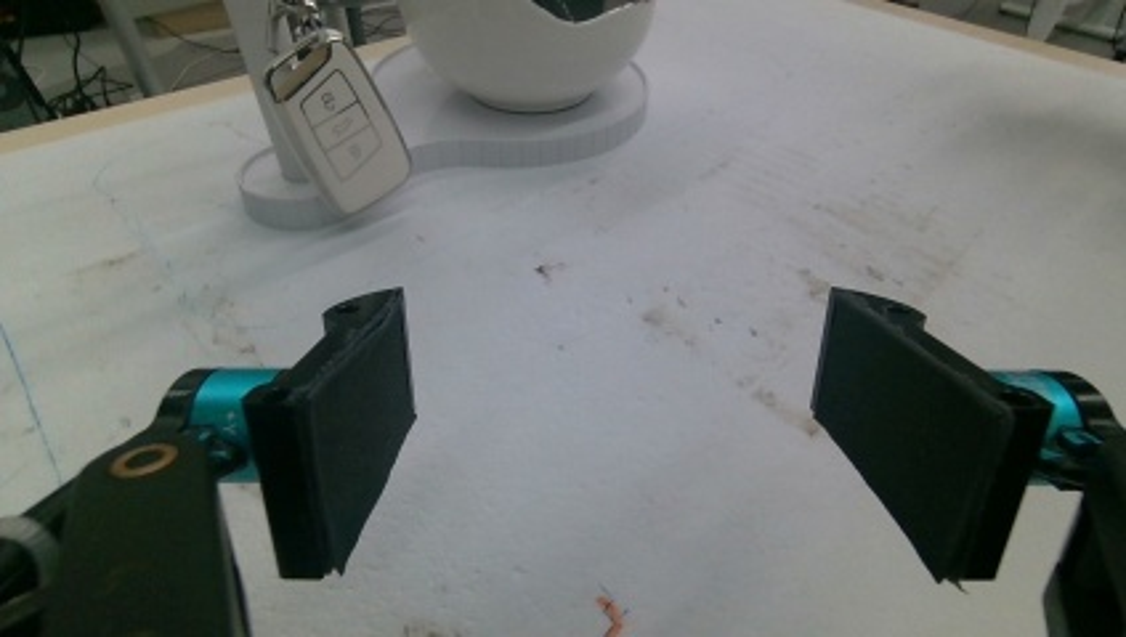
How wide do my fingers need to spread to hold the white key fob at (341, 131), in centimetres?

4.0 cm

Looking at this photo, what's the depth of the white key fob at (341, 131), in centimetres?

23.4 cm

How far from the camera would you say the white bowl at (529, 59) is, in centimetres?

27.6 cm

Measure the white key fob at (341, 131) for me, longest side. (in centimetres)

6.7 cm

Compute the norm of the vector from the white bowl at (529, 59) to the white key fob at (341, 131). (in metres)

0.098 m

